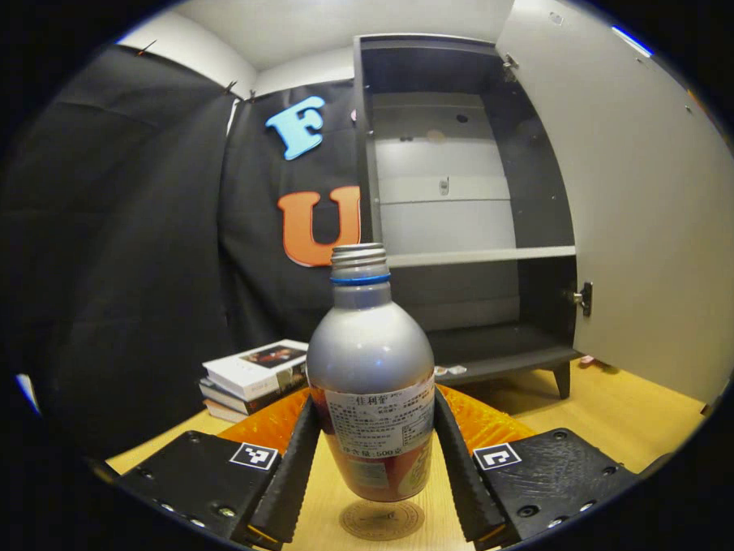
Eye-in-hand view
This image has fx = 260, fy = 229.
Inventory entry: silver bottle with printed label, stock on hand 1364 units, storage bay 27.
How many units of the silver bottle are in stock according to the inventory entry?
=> There are 1364 units of the silver bottle in stock.
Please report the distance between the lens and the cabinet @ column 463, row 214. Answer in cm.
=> 59.2 cm
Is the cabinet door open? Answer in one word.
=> Yes
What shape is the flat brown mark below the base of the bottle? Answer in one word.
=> Round
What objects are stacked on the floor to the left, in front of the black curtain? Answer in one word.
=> Books
